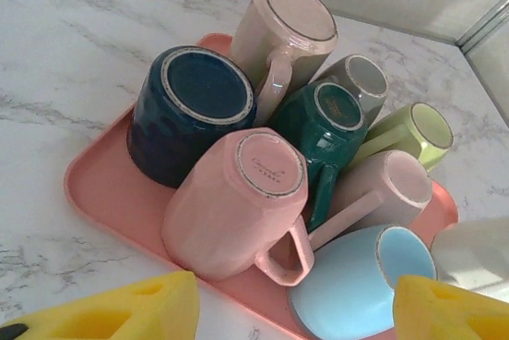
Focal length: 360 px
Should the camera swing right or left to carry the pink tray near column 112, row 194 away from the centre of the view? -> right
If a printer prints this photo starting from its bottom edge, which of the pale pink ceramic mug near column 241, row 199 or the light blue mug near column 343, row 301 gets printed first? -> the light blue mug
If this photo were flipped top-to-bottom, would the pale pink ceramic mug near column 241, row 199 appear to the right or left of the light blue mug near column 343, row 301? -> left
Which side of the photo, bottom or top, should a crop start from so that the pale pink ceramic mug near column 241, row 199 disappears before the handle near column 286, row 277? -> top
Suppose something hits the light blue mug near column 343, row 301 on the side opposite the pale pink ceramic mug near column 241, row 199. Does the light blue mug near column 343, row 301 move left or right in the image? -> left
